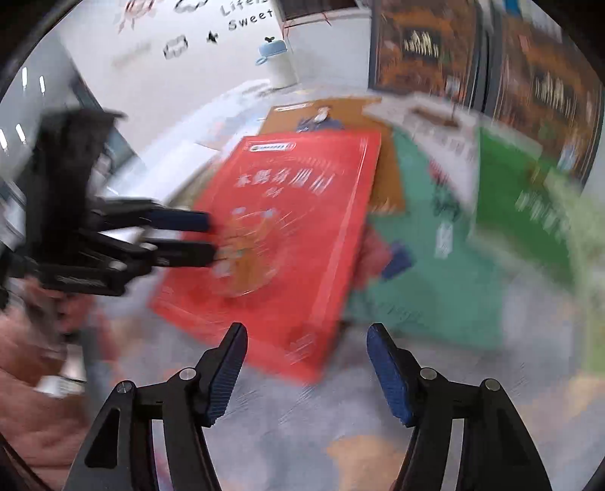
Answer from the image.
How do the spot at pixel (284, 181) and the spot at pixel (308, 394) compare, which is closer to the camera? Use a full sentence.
Of the spot at pixel (284, 181) and the spot at pixel (308, 394), the lower depth value goes to the spot at pixel (308, 394).
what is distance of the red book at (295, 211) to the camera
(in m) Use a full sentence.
The distance between the lens and the red book at (295, 211) is 0.178 m.
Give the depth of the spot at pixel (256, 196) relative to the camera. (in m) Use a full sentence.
The range from the camera to the spot at pixel (256, 196) is 0.198 m.
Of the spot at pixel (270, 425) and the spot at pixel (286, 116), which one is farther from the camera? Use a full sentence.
Of the spot at pixel (286, 116) and the spot at pixel (270, 425), the camera is farther from the spot at pixel (286, 116).
